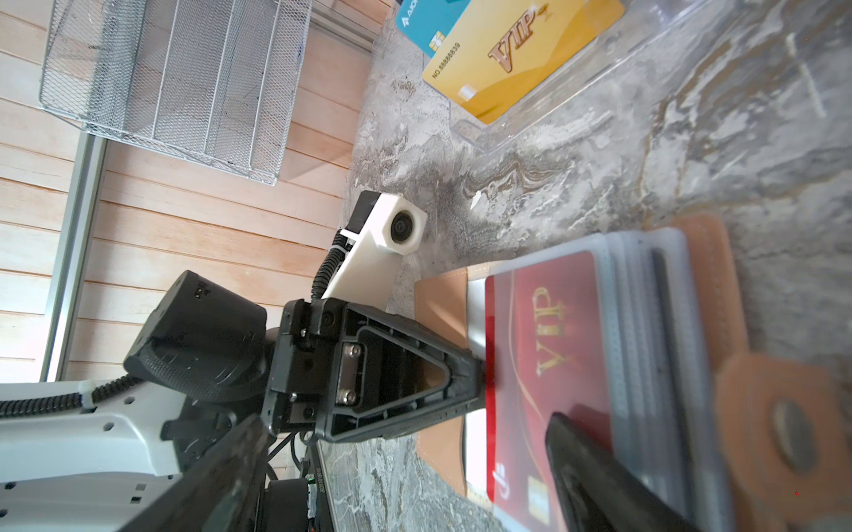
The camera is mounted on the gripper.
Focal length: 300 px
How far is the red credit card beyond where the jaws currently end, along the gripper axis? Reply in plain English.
About 1.3 centimeters, forward only.
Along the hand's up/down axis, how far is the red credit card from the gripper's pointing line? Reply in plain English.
Jog 1.1 centimeters up.
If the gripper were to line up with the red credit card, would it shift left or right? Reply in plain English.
Easy: right.
